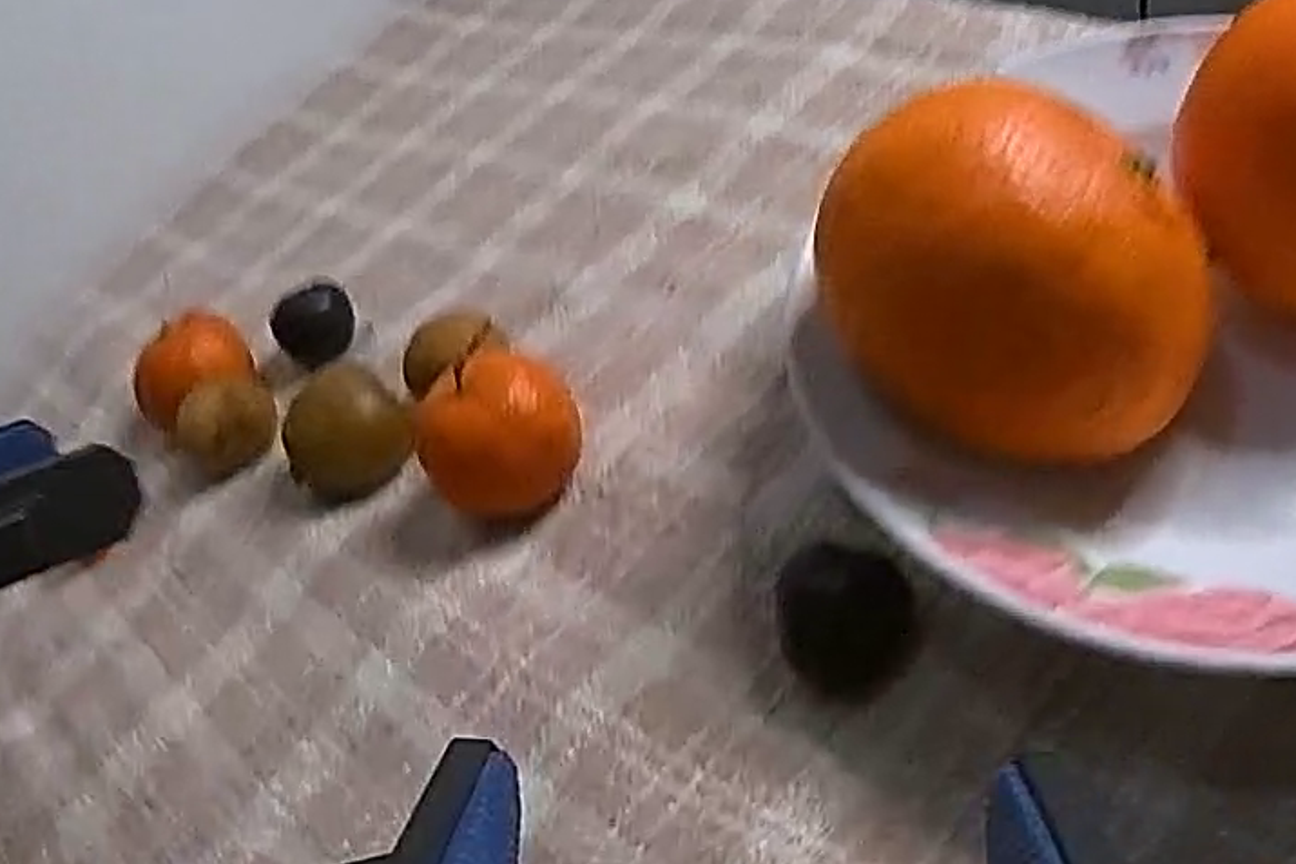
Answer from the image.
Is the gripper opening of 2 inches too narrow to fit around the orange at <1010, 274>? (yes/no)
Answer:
Yes
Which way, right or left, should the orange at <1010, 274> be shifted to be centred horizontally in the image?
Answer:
Left
